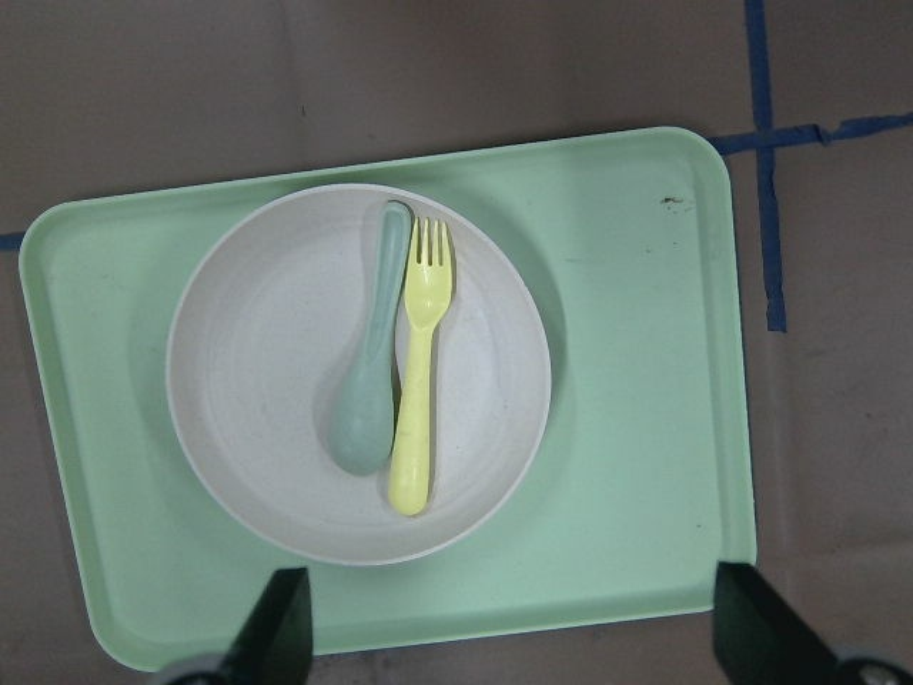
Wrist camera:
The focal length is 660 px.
Is the width of the plate above 3.5 inches? True or false?
Answer: true
The fork at (430, 270) from the plate at (271, 314), distance (inches)?
Answer: 3.5 inches
what depth is the plate at
Give it in inches.
Answer: 14.0 inches
